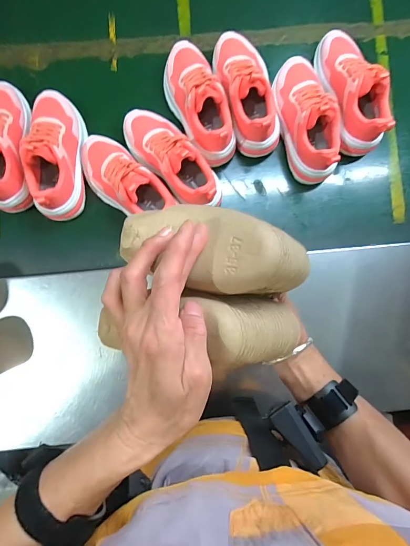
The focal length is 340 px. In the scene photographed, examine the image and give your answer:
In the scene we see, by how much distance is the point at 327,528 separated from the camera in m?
0.202

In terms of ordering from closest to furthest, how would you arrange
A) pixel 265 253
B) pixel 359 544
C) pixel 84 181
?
pixel 359 544, pixel 265 253, pixel 84 181

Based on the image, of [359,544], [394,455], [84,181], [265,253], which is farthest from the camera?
[84,181]

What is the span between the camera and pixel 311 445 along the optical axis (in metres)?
0.342

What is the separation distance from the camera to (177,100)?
1.795ft

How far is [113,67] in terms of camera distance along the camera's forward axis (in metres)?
0.588

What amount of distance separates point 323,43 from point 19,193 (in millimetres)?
546

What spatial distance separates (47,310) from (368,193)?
23.27 inches

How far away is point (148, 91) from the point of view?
1.929 feet

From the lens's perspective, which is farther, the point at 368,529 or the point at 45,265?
the point at 45,265

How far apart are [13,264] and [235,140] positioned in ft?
1.379

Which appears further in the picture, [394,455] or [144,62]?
[144,62]

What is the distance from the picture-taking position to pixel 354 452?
331mm

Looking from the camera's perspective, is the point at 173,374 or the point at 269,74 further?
the point at 269,74

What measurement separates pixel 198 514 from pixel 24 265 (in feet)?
1.613

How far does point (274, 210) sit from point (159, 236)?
1.209 feet

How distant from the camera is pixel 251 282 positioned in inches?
10.23

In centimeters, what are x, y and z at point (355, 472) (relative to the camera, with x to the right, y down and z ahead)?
(15.0, 19.8, 33.5)

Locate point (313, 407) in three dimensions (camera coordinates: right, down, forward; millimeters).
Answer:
(114, 141, 354)

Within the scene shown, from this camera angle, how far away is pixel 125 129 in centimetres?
55.0

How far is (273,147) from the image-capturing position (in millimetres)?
562

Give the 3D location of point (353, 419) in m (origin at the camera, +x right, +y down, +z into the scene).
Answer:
(0.147, 0.145, 0.334)

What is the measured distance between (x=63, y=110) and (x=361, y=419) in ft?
1.952
